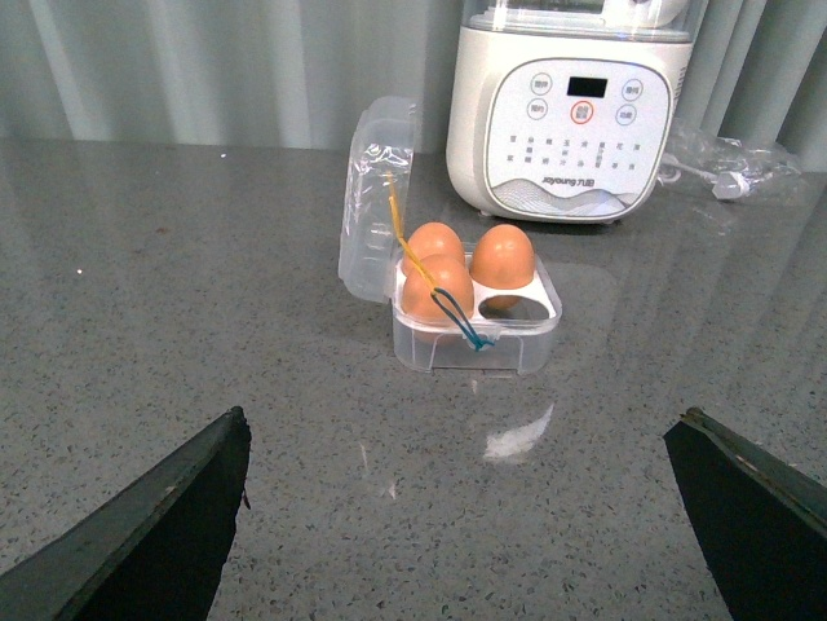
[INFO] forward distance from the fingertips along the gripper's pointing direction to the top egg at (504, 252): 22.7 centimetres
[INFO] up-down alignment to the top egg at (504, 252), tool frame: 5.9 centimetres down
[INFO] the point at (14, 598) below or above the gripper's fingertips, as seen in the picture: below
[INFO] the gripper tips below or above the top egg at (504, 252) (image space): below
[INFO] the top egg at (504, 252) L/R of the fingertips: right
